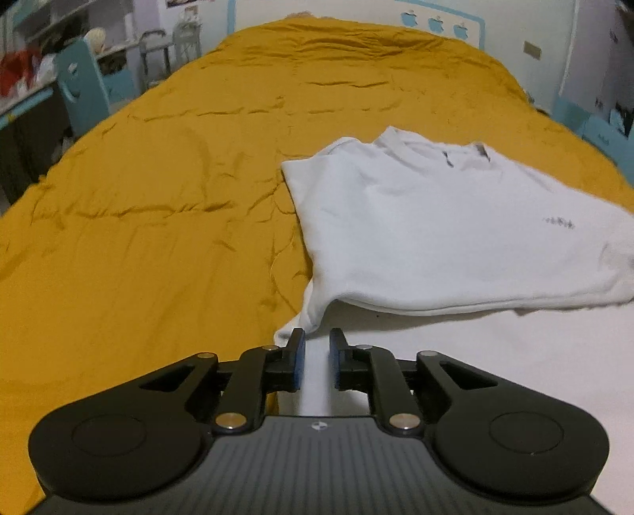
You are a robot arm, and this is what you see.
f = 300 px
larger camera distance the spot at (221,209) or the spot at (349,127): the spot at (349,127)
